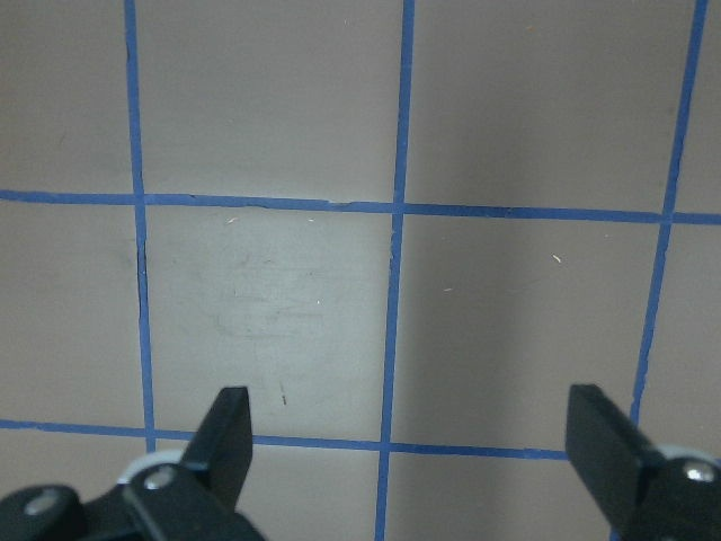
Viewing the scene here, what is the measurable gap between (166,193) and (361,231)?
7.21 inches

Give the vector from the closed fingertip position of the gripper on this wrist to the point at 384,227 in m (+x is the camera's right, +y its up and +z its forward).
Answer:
(0.002, 0.077, 0.324)

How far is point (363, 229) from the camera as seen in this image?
485mm

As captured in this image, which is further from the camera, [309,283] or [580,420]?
[309,283]

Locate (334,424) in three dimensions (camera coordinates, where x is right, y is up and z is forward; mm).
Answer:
(-36, -156, 527)

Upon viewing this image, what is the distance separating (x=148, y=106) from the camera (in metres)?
0.470

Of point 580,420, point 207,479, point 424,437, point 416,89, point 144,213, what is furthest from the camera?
point 424,437

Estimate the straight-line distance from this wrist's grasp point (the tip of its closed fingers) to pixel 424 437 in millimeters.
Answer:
392

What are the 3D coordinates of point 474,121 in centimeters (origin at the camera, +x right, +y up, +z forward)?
(9.2, 12.9, 46.1)

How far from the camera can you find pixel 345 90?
46.0cm

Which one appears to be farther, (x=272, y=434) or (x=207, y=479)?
(x=272, y=434)

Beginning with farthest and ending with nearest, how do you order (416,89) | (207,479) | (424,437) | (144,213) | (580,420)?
(424,437) > (144,213) > (416,89) > (580,420) > (207,479)

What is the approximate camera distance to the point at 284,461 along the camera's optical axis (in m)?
0.538

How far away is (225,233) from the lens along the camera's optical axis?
0.491m

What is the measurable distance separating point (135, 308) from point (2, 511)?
449 mm

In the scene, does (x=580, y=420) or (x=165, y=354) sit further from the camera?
(x=165, y=354)

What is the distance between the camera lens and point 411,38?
449 millimetres

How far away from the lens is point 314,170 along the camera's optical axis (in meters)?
0.476

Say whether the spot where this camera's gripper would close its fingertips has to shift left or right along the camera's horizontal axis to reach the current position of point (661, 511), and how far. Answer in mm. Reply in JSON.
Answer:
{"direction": "right", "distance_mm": 36}

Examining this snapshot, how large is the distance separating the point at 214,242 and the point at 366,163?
6.30 inches

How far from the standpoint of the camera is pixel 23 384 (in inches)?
20.94

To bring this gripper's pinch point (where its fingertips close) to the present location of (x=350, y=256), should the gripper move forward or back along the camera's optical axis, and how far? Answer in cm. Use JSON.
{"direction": "forward", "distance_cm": 33.1}

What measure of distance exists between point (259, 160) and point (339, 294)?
14.3 cm

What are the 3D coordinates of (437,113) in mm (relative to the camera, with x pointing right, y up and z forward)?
(59, 136, 461)

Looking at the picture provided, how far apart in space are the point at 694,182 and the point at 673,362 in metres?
0.169

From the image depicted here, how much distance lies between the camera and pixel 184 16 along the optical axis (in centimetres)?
45.3

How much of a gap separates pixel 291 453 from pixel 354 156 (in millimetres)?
303
